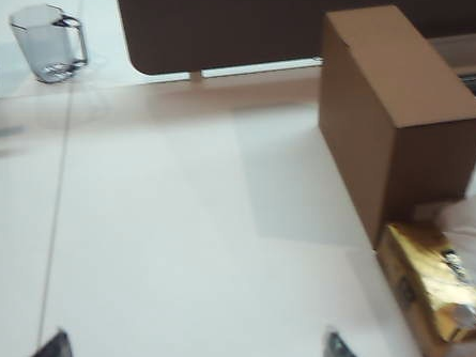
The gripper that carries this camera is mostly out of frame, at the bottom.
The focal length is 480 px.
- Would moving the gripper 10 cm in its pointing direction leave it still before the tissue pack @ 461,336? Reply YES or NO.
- YES
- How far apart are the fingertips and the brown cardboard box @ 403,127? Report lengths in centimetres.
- 37.7 cm
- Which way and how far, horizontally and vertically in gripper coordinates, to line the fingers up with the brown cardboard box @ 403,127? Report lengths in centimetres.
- 14.9 cm right and 10.9 cm down
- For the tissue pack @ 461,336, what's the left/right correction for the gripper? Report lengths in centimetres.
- 18.8 cm right
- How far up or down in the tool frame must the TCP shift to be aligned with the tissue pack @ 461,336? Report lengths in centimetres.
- 24.8 cm down
